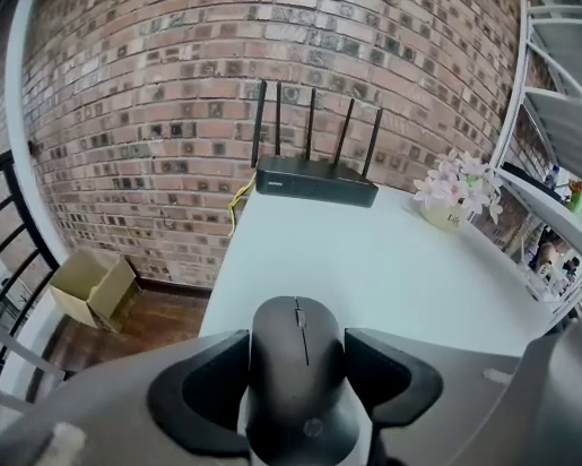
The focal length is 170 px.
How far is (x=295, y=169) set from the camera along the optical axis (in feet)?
1.10

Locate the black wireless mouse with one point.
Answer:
[297,416]

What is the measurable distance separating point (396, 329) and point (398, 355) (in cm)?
8.9

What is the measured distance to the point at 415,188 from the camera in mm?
583

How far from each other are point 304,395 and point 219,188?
24.41 inches

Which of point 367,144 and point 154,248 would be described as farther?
point 154,248

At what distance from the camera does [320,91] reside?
1.372ft

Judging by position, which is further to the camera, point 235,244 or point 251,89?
point 251,89

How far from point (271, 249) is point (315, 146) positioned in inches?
17.38

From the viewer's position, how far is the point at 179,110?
0.42 m

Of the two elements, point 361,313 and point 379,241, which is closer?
point 361,313

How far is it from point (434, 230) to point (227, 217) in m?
0.67

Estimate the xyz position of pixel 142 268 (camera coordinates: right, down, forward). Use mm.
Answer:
(-855, 190, 795)

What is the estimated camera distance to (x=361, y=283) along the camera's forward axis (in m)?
0.17

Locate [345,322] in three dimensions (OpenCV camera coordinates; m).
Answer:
(0.047, 0.077, 0.131)

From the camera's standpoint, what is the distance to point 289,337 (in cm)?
9.9

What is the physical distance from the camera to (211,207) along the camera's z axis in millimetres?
617

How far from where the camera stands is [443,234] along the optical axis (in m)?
0.33
